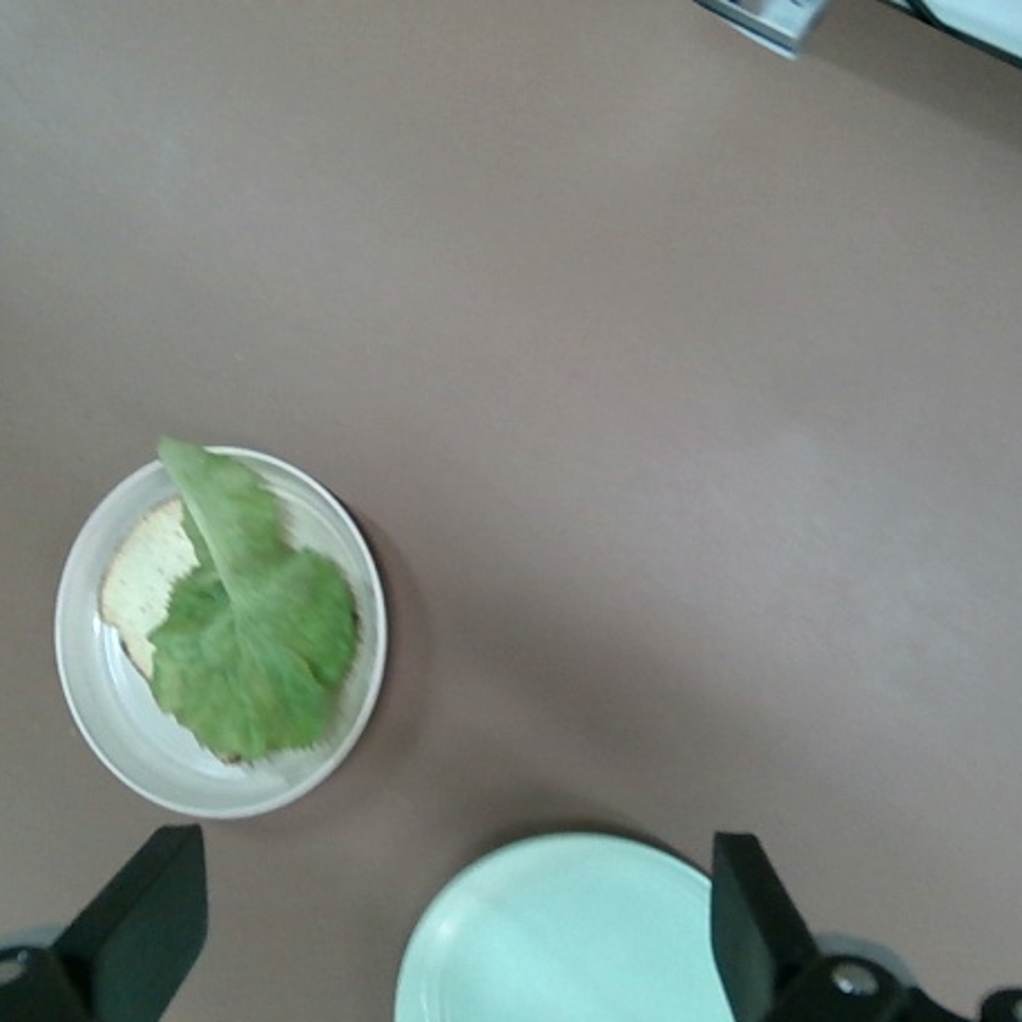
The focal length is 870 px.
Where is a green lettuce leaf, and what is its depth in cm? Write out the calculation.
Location: (257, 637)
Edge pixels: (247, 759), (261, 479)
Size in pixels = sqrt((261 - 247)^2 + (759 - 479)^2) = 280 px
Physical size: about 15.1 cm
Depth = focal length * physical size / size in pixels = 870 * 15.1 / 280 = 46.9 cm
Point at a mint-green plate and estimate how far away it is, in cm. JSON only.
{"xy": [558, 958], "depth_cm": 43.3}
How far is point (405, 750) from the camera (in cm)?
46.7
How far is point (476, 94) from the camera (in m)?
0.478
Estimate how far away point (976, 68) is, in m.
0.423
